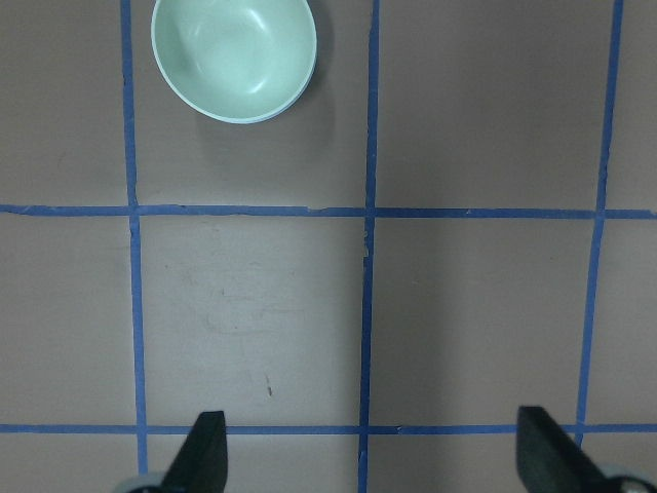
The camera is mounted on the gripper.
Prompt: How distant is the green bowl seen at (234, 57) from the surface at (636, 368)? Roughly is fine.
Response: It's about 54 centimeters.

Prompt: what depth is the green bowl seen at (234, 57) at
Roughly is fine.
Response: It's about 46 centimeters away.

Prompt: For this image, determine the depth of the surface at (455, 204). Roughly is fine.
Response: It's roughly 49 centimeters from the lens.

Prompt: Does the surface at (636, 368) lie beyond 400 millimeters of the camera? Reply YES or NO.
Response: YES

